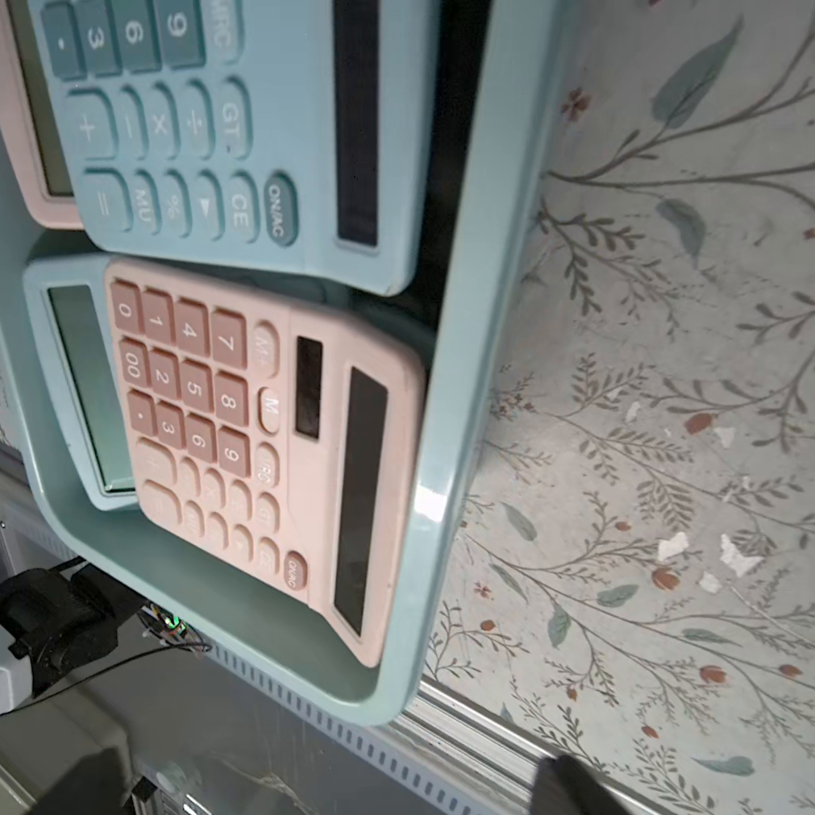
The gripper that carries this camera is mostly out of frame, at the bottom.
Work out how the tool tip must move in its own frame to touch the blue calculator seen at (220, 123). Measure in cm. Format: JSON Use signs: + is left and up and forward. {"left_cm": 3.6, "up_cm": 10.3, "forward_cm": 12.9}
Compute the distance along the gripper's forward axis from the finger tips to the pink calculator seen at (254, 434). Measure in cm. Format: JSON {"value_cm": 13.3}
How far must I translate sideways so my jaws align with the pink calculator seen at (254, 434)? Measure in cm. Format: JSON Count left as positive. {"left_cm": 3.3}
